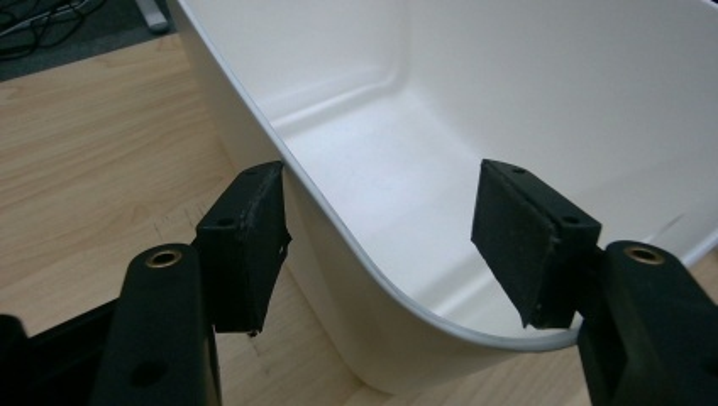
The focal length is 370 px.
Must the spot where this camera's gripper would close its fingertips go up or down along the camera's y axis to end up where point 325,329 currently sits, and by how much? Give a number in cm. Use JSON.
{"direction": "down", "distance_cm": 6.4}

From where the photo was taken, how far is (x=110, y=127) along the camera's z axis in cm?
28.1

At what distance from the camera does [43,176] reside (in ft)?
0.821

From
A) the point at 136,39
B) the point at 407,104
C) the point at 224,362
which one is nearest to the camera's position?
the point at 224,362

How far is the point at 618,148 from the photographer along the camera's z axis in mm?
226

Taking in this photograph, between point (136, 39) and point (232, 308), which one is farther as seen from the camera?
point (136, 39)

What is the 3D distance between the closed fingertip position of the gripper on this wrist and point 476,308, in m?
0.138

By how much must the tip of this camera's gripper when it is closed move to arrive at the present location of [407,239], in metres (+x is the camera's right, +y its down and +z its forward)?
(0.023, 0.018, 0.135)

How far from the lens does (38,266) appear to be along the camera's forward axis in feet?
0.707

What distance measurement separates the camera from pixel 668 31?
20.4 centimetres

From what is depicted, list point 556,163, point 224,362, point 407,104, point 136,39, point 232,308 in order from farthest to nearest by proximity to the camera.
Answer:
point 136,39 → point 407,104 → point 556,163 → point 224,362 → point 232,308

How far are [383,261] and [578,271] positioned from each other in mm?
164

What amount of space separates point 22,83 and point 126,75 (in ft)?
0.249

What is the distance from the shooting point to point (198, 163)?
0.885ft

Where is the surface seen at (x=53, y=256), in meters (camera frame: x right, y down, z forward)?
(-0.184, 0.033, 0.220)

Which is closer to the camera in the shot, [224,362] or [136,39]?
[224,362]

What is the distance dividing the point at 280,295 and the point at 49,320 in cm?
12.4

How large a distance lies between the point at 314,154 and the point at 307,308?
117 mm

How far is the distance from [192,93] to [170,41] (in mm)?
83

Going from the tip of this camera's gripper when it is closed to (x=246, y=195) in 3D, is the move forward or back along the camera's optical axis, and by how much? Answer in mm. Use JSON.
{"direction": "back", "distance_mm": 24}

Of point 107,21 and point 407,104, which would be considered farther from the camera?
point 107,21

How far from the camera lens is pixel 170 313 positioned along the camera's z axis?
0.060 meters

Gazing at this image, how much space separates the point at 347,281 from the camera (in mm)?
109

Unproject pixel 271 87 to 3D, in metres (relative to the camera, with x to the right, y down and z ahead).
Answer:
(-0.068, -0.092, 0.292)

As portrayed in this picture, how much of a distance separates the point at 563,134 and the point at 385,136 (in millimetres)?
126

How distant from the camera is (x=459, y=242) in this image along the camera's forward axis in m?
0.248

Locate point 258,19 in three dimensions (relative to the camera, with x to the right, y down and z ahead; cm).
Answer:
(-7.2, -13.2, 26.4)
